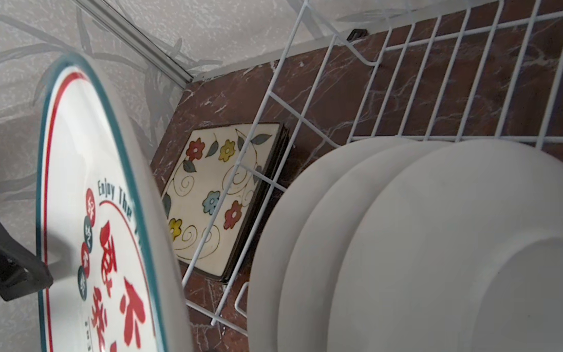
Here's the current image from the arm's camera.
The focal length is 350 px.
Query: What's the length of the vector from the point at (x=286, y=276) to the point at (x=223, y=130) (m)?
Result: ~0.396 m
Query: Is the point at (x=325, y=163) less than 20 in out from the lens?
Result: Yep
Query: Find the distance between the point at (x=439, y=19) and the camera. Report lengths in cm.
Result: ~45.3 cm
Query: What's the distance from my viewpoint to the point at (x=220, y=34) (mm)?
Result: ~675 mm
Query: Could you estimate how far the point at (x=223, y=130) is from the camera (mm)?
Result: ~553 mm
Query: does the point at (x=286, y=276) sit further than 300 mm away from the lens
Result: Nope
